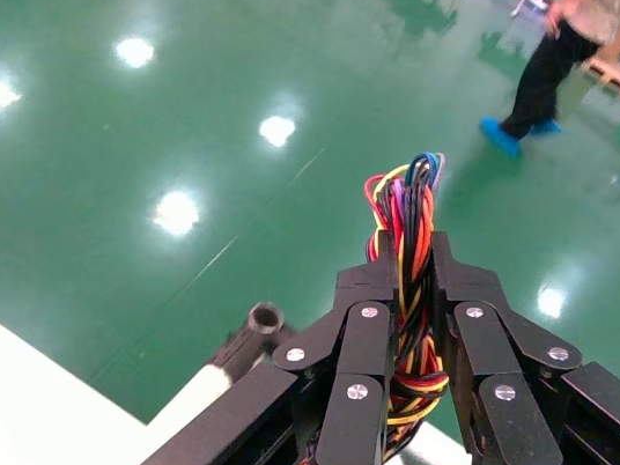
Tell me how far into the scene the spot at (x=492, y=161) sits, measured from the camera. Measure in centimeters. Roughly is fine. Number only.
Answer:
250
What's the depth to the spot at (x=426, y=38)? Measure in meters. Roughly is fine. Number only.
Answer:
3.21
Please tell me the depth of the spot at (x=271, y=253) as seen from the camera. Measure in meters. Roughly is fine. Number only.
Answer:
1.63
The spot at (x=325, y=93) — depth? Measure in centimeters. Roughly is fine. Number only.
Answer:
238
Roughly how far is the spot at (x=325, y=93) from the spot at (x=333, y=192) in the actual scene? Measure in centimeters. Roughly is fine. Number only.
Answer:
69
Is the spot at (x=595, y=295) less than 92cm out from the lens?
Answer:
No
